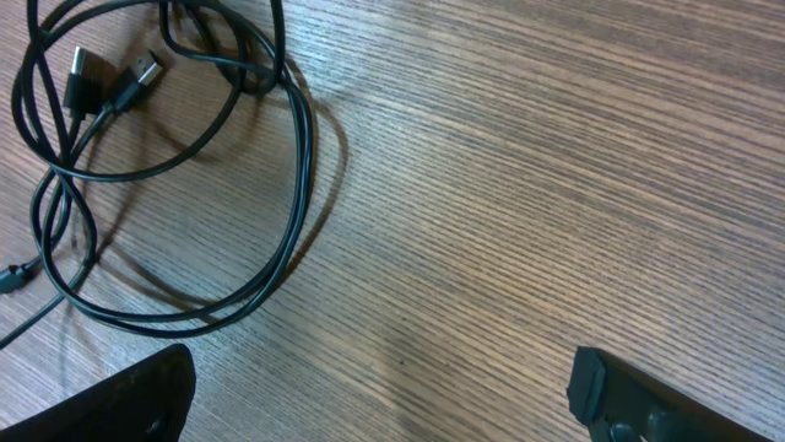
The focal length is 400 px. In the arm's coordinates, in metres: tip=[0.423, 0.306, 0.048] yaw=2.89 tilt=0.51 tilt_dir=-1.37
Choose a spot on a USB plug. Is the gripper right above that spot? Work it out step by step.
USB plug: at (131, 86)
Spot straight below the gripper: (424, 317)
Gap right in the picture ~ -0.133 m
Gap up in the picture ~ 0.097 m
Picture right, in the arm's axes = (cos(yaw), sin(yaw)) = (cos(2.89), sin(2.89)) = (-0.969, 0.249)
Picture up, in the arm's axes = (-sin(yaw), cos(yaw)) = (-0.249, -0.969)
Move = gap right * picture right + gap up * picture up = -0.133 * (-0.969, 0.249) + 0.097 * (-0.249, -0.969) = (0.105, -0.127) m
Goal = tip + move = (0.423, 0.306) + (0.105, -0.127) = (0.528, 0.179) m
Length of the move = sqrt(0.105**2 + (-0.127)**2) = 0.165 m
Lined up (within 0.02 m)? 0.165 >= 0.02, so no
